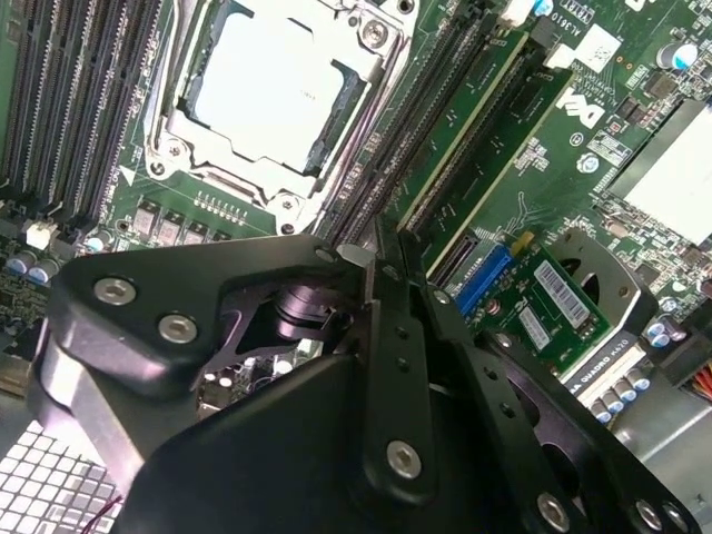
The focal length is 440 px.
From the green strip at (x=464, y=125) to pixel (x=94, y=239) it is 15.2 centimeters.
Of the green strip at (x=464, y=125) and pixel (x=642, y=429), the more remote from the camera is pixel (x=642, y=429).
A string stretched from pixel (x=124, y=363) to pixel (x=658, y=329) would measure 22.8 centimeters.
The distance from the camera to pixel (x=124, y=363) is 6.8 centimeters.
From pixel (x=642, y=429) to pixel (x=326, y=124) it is 22.4 centimeters.
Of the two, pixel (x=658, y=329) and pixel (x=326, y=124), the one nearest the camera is pixel (x=326, y=124).
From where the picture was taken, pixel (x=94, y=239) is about 17.9 centimeters away.
